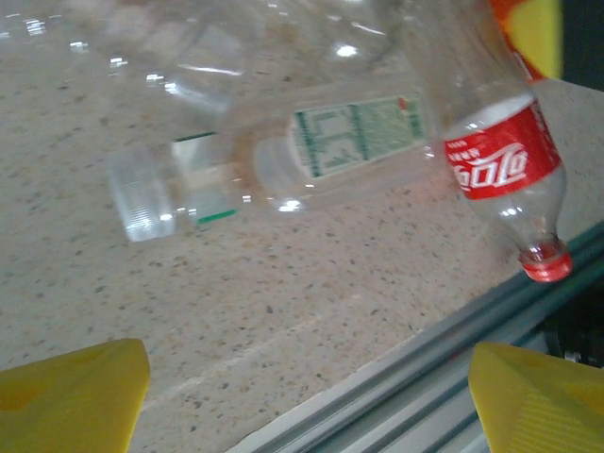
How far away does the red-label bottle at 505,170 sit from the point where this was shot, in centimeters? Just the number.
22.3
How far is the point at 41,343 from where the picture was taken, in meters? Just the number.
0.168
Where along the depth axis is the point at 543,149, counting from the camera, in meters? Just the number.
0.219
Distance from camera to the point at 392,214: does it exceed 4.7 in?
Yes.
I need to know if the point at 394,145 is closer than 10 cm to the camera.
No.
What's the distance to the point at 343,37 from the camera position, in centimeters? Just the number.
23.5
